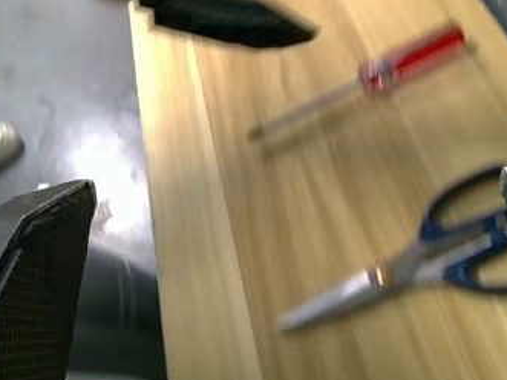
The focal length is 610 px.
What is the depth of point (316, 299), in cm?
34.8
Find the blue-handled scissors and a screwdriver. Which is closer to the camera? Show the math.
Blue-handled scissors: pixel (444, 253), depth: about 35.2 cm
Screwdriver: pixel (380, 74), depth: about 44.2 cm
Depths: 35.2 < 44.2
Closer: blue-handled scissors
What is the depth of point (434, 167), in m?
0.39
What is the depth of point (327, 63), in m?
0.47
